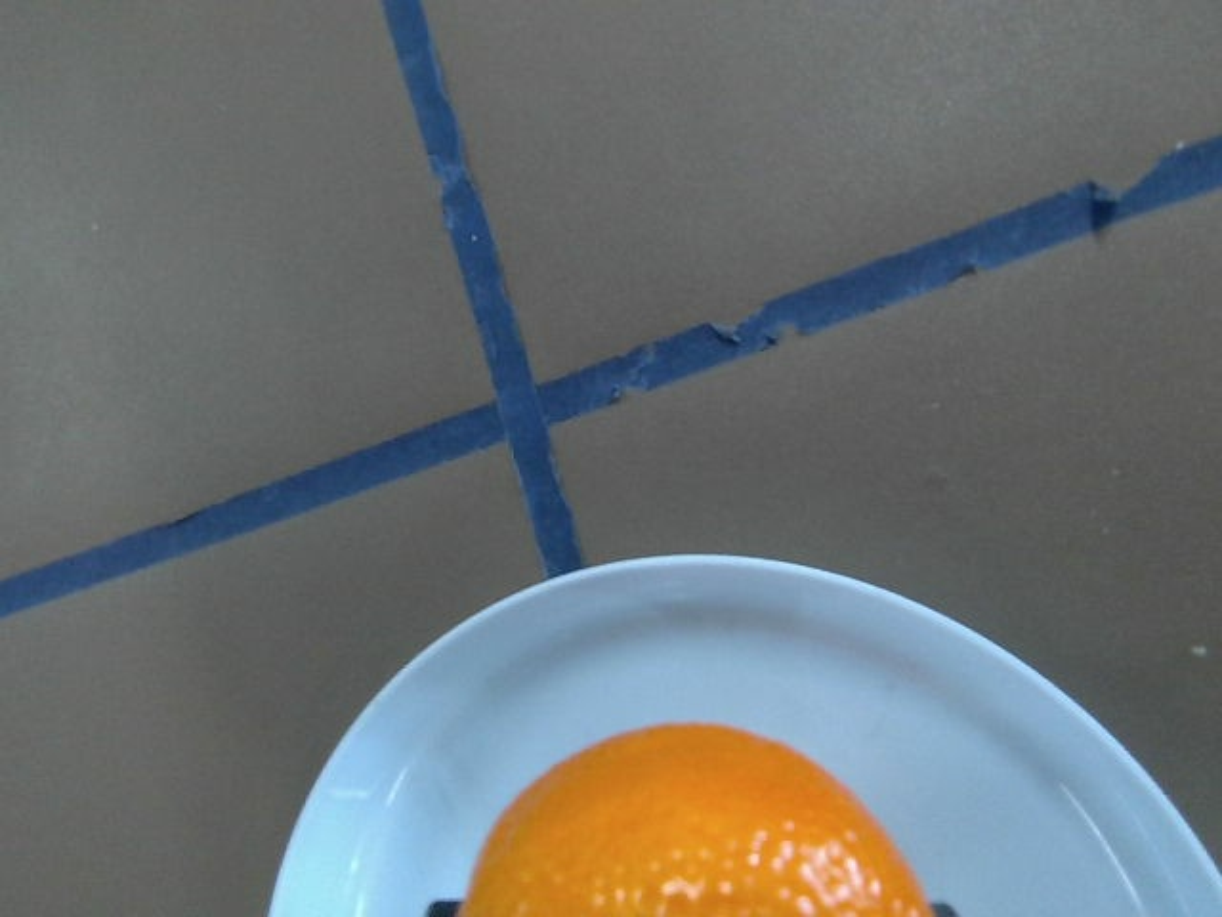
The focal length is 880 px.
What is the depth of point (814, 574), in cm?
16.2
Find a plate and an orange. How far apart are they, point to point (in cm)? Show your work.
Plate: pixel (1020, 810), depth: about 16.2 cm
Orange: pixel (694, 820), depth: about 12.8 cm
Offset across the image: about 6.4 cm
Depth offset = 16.2 - 12.8 = 3.4 cm
Straight-line distance = sqrt(offset across the image^2 + depth offset^2) = sqrt(6.4^2 + 3.4^2) = 7.2 cm
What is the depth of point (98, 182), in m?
0.24
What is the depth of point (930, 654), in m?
0.16
